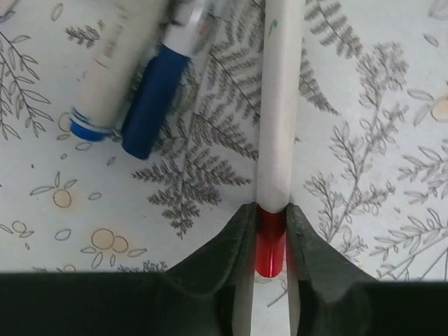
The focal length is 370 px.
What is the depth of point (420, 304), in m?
0.032
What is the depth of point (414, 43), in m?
0.128
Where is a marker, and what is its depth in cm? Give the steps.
Pixel: (281, 86)
Endpoints: (260, 116), (295, 117)
Span in the image = √((295 - 260)² + (117 - 116)²) = 35 px
Real span ≈ 1.3 cm
Distance = focal length × real span / span in the image = 370 × 1.3 / 35 = 13.7 cm
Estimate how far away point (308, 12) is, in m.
0.127
